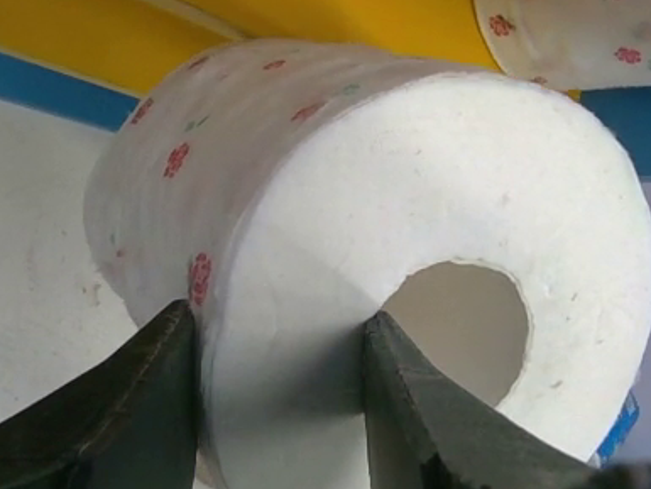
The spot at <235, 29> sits 0.222 metres from the camera.
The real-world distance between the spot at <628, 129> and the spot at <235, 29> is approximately 0.200 metres.
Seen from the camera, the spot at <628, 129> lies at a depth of 0.334 metres.
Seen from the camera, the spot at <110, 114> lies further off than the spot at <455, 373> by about 0.308 metres.
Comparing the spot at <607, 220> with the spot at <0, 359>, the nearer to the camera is the spot at <607, 220>.
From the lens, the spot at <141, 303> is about 0.176 metres away.
